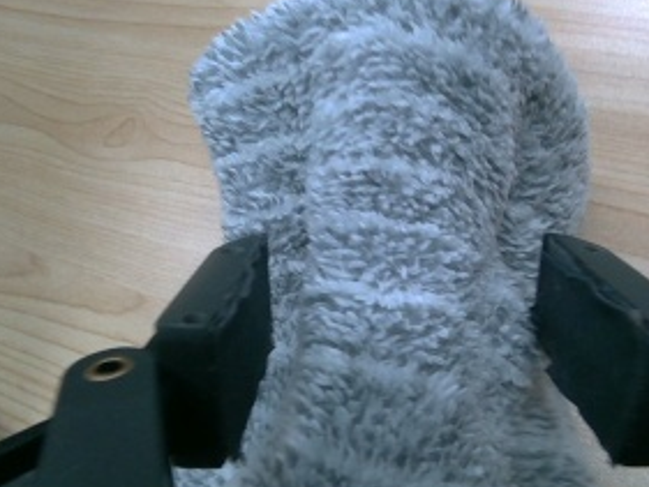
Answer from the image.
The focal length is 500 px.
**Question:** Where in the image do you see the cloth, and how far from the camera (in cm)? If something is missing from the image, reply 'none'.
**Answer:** <396, 176>, 7.8 cm

